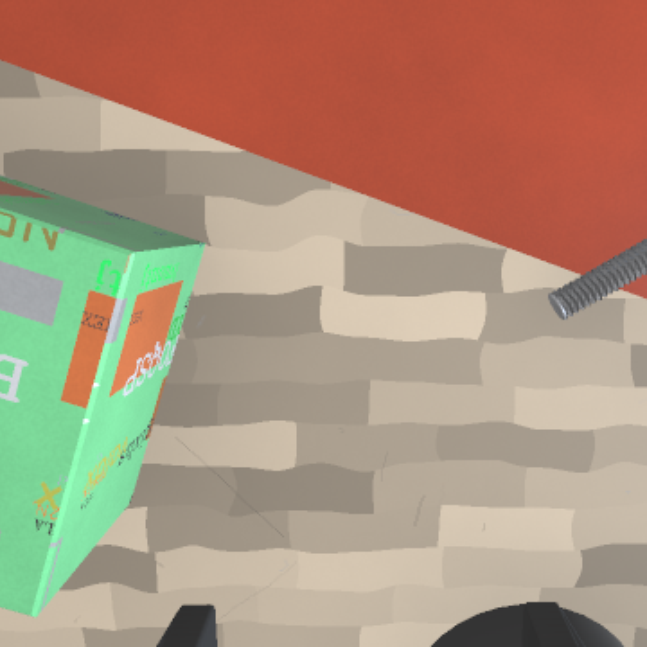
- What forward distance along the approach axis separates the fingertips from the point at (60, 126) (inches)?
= 1.4
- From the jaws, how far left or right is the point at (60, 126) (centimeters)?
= 7.7 left
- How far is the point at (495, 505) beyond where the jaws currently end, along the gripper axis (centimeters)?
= 3.5
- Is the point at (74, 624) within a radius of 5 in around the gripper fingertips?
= yes
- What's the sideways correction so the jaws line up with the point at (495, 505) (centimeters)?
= 3.5 right
